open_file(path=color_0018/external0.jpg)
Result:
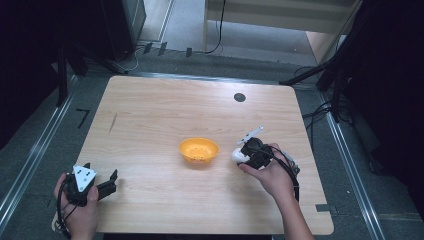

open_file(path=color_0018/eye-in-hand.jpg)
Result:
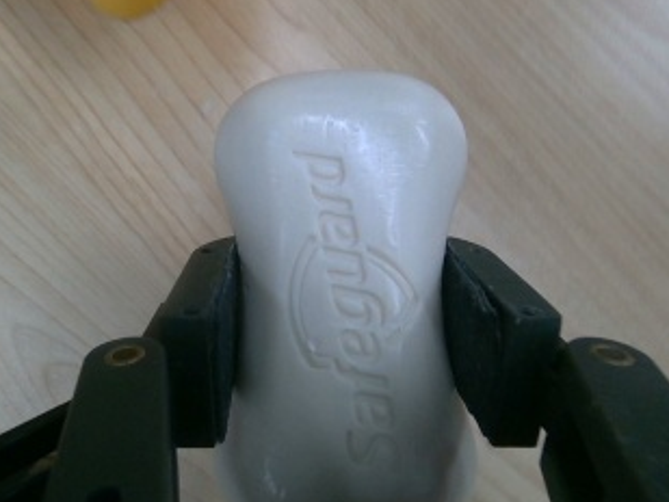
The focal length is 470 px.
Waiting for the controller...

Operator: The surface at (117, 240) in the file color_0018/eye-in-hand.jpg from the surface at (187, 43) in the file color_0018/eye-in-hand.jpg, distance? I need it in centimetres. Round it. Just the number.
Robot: 7
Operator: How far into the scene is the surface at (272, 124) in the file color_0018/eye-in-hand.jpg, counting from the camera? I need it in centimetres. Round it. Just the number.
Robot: 8
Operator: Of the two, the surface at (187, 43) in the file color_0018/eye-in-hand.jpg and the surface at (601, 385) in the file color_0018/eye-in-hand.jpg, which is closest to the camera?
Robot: surface at (601, 385) in the file color_0018/eye-in-hand.jpg
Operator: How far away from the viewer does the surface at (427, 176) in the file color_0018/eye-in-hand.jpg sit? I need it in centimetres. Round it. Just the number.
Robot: 9
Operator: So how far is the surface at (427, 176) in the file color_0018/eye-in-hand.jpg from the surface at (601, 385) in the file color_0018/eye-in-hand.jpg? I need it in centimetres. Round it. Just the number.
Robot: 4
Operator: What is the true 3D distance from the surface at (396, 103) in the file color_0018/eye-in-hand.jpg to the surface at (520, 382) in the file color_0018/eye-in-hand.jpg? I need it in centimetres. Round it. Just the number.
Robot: 5
